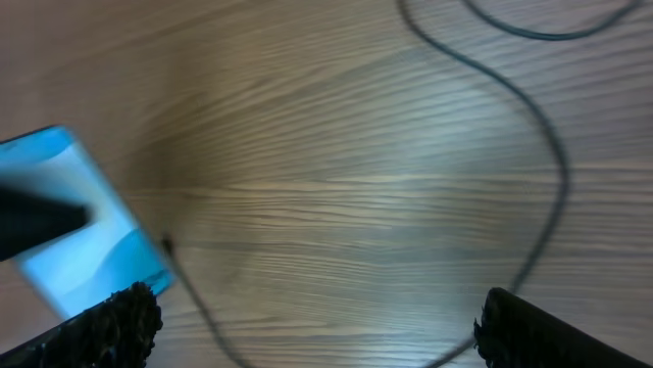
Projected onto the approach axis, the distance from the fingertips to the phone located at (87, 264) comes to 12.5 cm.
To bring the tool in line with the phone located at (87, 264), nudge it left.
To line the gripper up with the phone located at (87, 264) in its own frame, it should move 17.8 cm to the left and 8.7 cm down.
